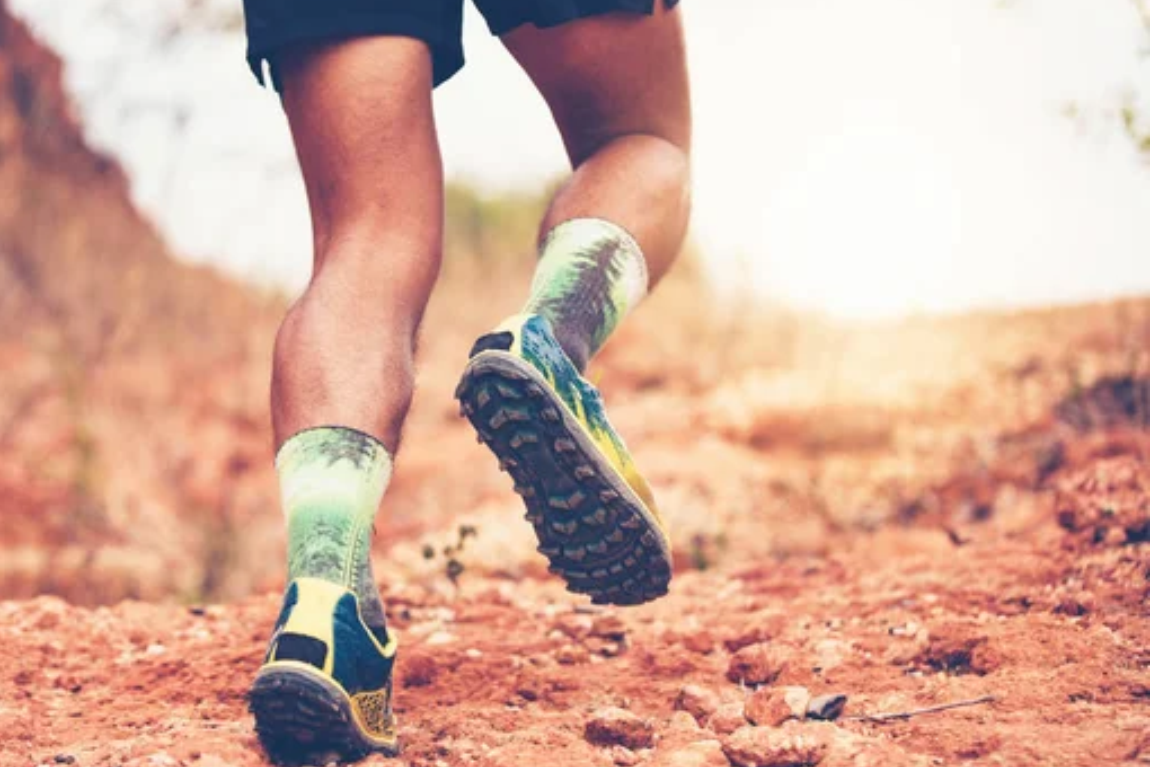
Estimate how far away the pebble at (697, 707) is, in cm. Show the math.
Edge pixels: (678, 688), (715, 712)
Actual size ≈ 5.9 cm
Size in pixels = √((715 − 678)² + (712 − 688)²) = 44 px
Focal length ≈ 1180 px
Depth = focal length × actual size / size in pixels = 1180 × 5.9 / 44 = 158.2 cm
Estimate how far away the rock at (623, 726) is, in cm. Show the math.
Edge pixels: (584, 723), (656, 733)
Actual size ≈ 8.7 cm
Size in pixels = √((656 − 584)² + (733 − 723)²) = 73 px
Depth = focal length × actual size / size in pixels = 1180 × 8.7 / 73 = 140.6 cm
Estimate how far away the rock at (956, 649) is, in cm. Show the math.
Edge pixels: (914, 659), (997, 659)
Actual size ≈ 11.6 cm
Size in pixels = 997 − 914 = 83 px
Depth = focal length × actual size / size in pixels = 1180 × 11.6 / 83 = 164.9 cm
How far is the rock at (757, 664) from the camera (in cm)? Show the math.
Edge pixels: (728, 663), (788, 663)
Actual size ≈ 8.6 cm
Size in pixels = 788 − 728 = 60 px
Depth = focal length × actual size / size in pixels = 1180 × 8.6 / 60 = 169.1 cm
